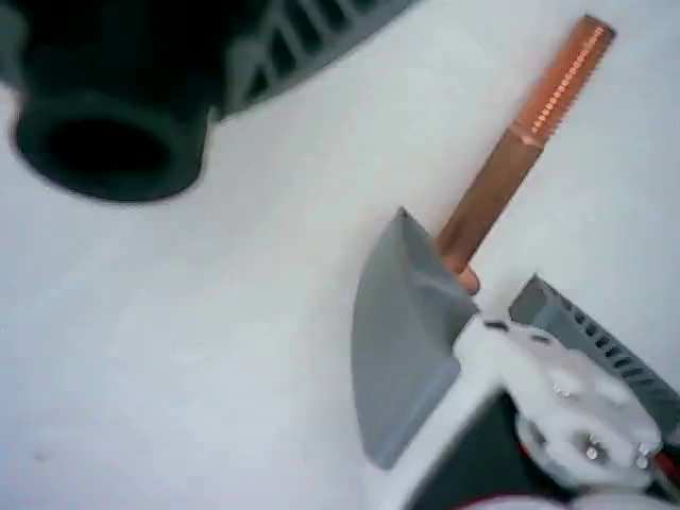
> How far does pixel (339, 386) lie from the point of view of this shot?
9.3 inches
